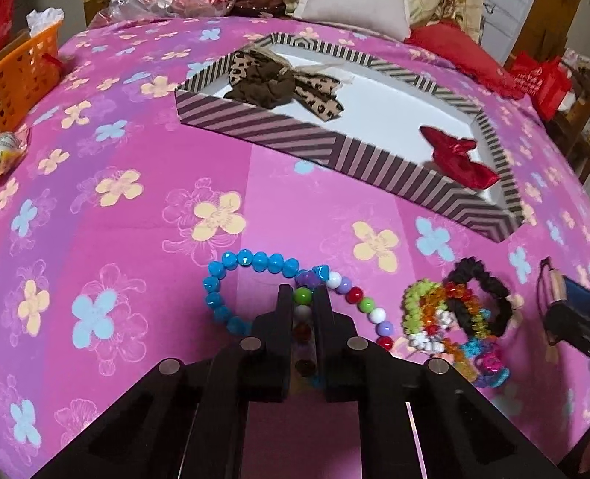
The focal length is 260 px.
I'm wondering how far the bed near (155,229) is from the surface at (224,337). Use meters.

Approx. 0.084 m

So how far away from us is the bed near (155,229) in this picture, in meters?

Approx. 0.157 m

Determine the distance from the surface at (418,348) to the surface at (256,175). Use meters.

Approx. 0.163 m

